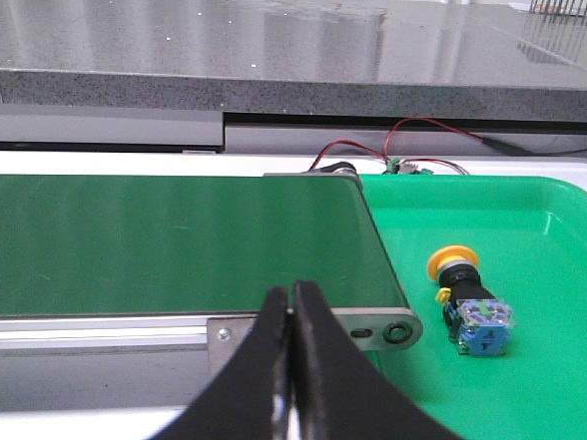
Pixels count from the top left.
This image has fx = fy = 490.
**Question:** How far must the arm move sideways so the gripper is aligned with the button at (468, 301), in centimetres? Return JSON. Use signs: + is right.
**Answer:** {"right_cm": 11.5}

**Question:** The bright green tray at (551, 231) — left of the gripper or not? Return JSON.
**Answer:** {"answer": false}

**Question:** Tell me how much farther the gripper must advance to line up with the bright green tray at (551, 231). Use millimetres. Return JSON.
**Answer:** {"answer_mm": 321}

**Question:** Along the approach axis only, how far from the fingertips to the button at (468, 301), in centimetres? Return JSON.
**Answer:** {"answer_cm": 18.4}

